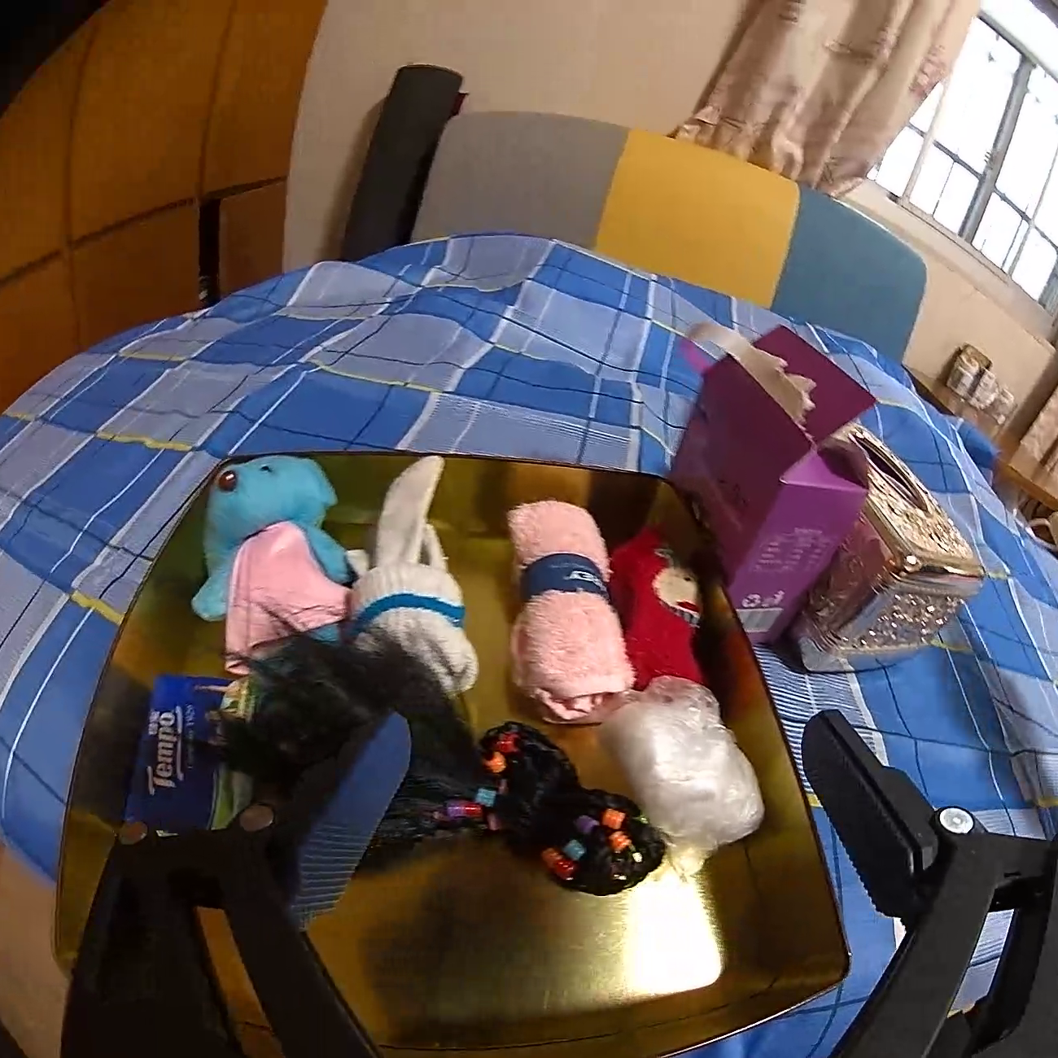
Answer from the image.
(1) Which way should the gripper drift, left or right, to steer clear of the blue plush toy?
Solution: right
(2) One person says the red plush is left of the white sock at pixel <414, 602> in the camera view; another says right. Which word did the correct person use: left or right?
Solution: right
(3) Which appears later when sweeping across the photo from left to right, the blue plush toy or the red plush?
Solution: the red plush
